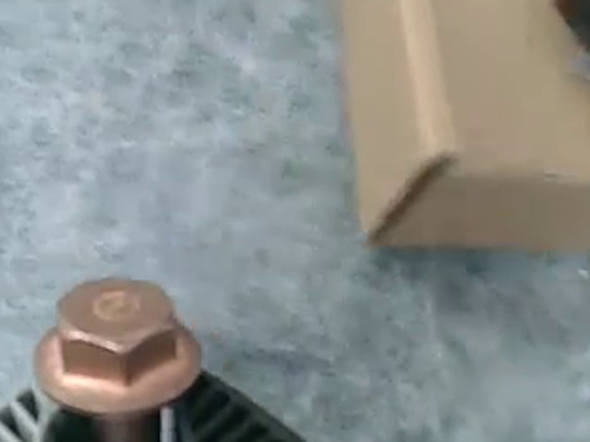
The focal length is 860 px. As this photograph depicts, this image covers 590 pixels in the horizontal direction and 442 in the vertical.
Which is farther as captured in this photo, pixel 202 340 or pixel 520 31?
pixel 520 31

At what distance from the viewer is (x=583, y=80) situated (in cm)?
24.2

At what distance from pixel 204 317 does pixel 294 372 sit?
0.072 feet

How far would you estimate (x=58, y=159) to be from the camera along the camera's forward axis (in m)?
0.19

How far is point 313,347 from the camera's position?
0.598 ft

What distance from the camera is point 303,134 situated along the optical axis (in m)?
0.21

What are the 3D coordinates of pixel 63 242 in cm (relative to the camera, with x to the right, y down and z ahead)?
(-5.0, 0.5, 18.3)

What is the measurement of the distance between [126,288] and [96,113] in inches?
3.79

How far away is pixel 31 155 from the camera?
7.56 inches

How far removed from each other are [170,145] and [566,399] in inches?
3.99

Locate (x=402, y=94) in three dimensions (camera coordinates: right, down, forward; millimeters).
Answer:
(21, -25, 175)

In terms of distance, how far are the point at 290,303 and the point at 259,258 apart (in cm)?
1.2

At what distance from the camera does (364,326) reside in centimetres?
18.7

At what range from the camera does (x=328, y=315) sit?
186mm

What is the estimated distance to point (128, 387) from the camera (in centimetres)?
10.8

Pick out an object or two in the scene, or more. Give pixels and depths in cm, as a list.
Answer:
- copper bolt (124,351): 10.5 cm
